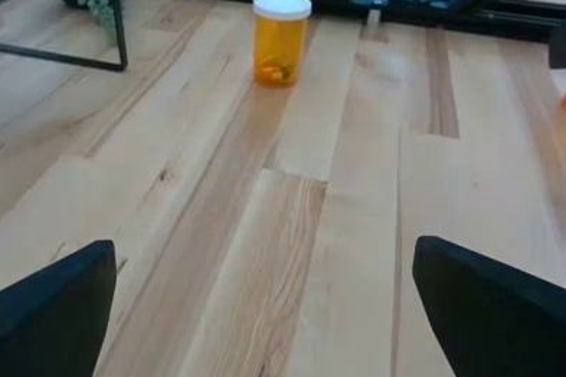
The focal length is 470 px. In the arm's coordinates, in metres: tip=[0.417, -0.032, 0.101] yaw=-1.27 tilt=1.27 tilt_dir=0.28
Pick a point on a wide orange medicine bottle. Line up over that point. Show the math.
Wide orange medicine bottle: at (280, 7)
Spot straight below the gripper: below the image
Gap right in the image ≈ 0.036 m
Gap up in the image ≈ 0.290 m
Image right, in the arm's axes = (cos(yaw), sin(yaw)) = (cos(-1.27), sin(-1.27)) = (0.296, -0.955)
Image up, in the arm's axes = (-sin(yaw), cos(yaw)) = (0.955, 0.296)
Move = gap right × image right + gap up × image up = 0.036 × (0.296, -0.955) + 0.290 × (0.955, 0.296) = (0.288, 0.051) m
Goal = tip + move = (0.417, -0.032) + (0.288, 0.051) = (0.705, 0.019) m
Length of the move = √(0.288² + 0.051²) = 0.292 m
Lined up to begin with (within 0.02 m)? 0.292 ≥ 0.02, so no
